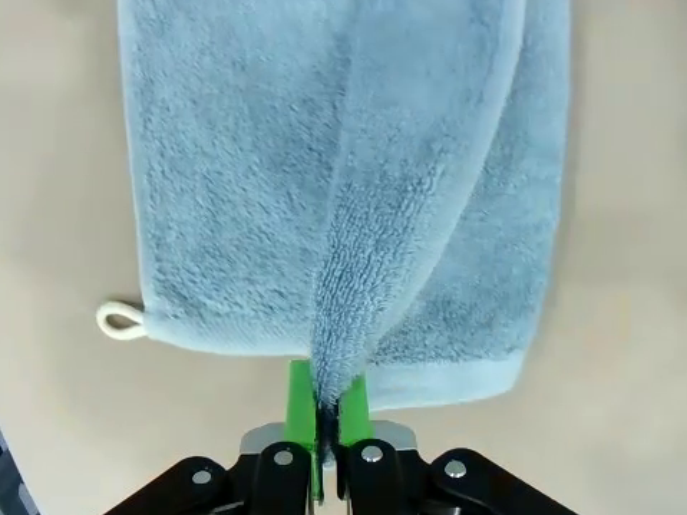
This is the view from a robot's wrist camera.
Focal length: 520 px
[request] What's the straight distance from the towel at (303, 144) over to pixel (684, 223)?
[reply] 18.0cm
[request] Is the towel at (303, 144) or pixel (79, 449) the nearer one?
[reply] The towel at (303, 144)
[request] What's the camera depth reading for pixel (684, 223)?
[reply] 20.9cm
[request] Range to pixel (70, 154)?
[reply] 22.2cm
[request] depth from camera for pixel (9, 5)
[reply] 19.4cm
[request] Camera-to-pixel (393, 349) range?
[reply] 22.7cm
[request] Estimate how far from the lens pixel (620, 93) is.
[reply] 19.1cm
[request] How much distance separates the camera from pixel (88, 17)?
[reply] 19.6cm
